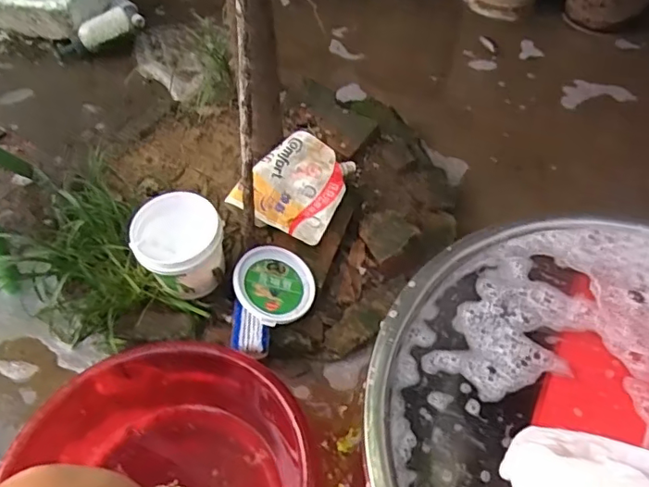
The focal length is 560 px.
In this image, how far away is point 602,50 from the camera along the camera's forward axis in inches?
53.07

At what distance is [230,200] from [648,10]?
1.229 m

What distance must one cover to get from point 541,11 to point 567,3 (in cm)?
6.4

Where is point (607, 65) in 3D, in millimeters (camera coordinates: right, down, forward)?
(664, -418, 1312)

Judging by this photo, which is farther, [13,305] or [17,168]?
[17,168]

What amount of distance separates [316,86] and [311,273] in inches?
17.40

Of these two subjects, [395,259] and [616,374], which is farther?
[395,259]

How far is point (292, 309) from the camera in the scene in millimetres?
829

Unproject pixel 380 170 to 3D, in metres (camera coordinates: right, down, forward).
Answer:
(0.107, -0.138, 1.062)

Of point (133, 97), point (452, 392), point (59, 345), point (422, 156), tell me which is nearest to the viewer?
point (452, 392)

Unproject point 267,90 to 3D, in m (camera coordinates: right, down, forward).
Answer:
(-0.093, -0.247, 0.904)

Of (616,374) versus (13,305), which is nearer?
(616,374)

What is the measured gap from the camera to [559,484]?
497mm

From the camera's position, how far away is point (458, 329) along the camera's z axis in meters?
0.690

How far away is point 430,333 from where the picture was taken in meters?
0.693

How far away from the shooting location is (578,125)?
3.947 ft

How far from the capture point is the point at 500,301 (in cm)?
72.2

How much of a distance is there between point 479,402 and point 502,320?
0.117 m

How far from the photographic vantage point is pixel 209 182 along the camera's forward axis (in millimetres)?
1010

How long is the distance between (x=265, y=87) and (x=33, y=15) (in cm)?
86.2

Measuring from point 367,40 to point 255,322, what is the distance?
0.902 metres

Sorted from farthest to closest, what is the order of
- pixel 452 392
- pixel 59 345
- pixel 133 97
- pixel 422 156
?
pixel 133 97
pixel 422 156
pixel 59 345
pixel 452 392

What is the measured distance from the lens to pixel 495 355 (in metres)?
0.668
